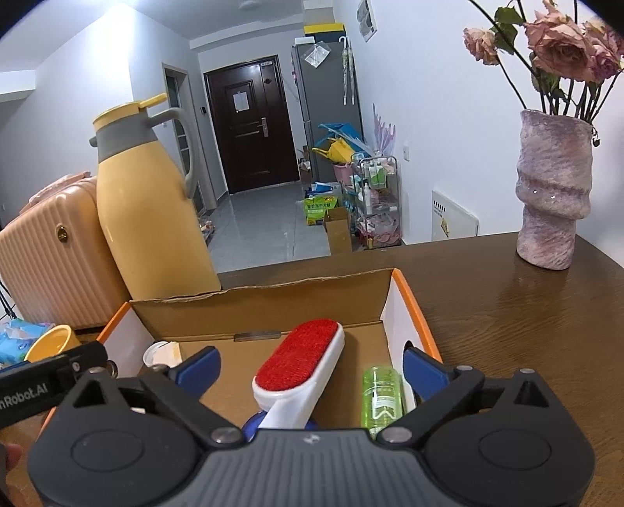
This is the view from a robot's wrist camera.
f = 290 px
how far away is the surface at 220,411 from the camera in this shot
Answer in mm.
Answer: The surface at 220,411 sits about 248 mm away.
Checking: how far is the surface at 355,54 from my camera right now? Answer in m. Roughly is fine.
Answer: I'd estimate 1.98 m.
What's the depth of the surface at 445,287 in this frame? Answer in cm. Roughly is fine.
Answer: The depth is 36 cm.
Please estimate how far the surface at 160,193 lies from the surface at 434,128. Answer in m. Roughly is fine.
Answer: 1.22 m or so.
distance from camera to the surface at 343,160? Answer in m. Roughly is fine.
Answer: It's roughly 2.25 m from the lens.
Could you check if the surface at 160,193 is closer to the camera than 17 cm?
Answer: No
